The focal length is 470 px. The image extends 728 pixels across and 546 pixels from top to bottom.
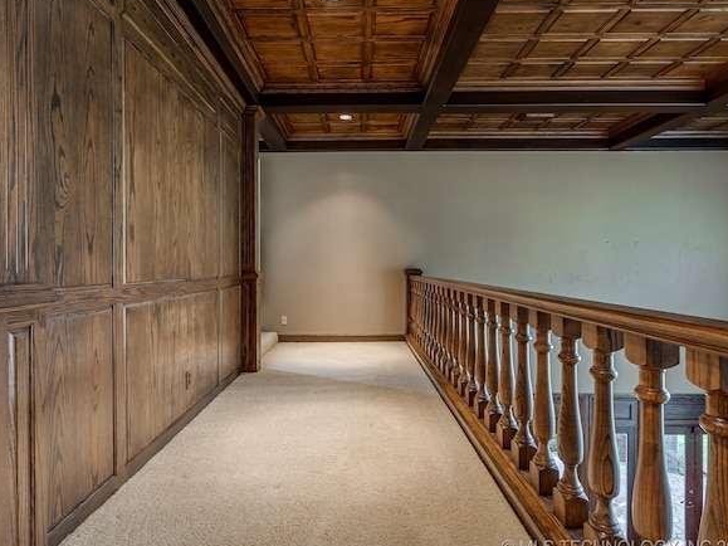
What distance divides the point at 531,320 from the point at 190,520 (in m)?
1.41

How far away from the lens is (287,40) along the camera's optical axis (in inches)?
127

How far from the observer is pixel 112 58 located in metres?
1.84

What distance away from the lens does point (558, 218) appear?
6075 millimetres

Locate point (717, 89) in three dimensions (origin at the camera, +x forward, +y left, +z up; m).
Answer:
(4.07, -3.04, 1.58)

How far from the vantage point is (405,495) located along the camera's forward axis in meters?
1.88

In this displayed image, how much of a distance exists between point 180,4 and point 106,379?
1933mm

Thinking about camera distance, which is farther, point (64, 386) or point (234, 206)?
point (234, 206)

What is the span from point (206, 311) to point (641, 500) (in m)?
2.68

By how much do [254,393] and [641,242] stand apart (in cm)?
528

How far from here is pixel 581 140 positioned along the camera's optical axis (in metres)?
5.92

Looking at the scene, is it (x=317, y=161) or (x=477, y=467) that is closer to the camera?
(x=477, y=467)

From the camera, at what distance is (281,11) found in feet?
9.42

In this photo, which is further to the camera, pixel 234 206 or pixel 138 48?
pixel 234 206

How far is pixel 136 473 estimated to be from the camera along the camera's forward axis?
205 centimetres

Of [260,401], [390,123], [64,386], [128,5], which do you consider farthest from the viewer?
[390,123]

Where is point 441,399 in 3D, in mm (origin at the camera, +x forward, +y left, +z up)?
(3199, -525, -850)

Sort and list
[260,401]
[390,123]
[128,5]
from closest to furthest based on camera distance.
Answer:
[128,5], [260,401], [390,123]

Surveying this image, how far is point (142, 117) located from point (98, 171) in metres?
0.50

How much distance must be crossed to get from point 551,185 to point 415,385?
3.75 meters

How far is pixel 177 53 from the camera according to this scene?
2.55m

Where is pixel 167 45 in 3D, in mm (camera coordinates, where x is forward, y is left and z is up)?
(2409, 1021, 1182)

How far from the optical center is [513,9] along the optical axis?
114 inches
